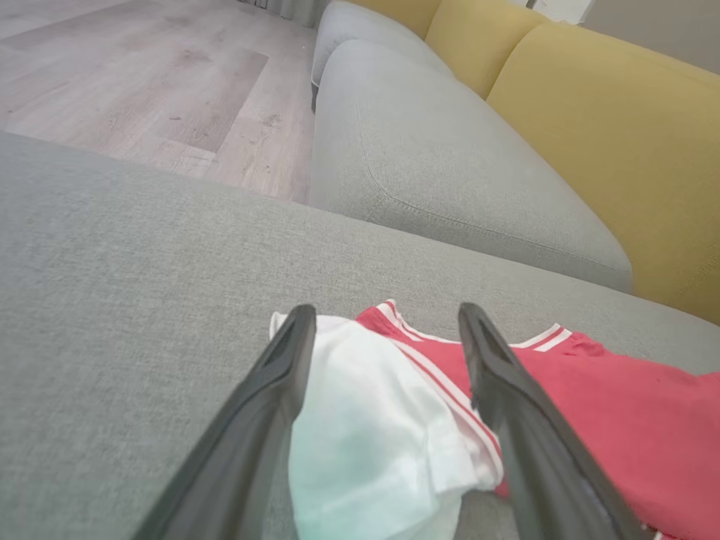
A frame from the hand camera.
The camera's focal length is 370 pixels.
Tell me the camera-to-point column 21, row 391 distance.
Roughly 142mm.
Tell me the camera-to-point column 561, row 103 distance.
Roughly 1015mm.
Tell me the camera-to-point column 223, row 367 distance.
Roughly 175mm.
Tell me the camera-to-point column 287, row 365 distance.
Roughly 81mm.
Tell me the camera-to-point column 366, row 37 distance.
Roughly 1342mm.
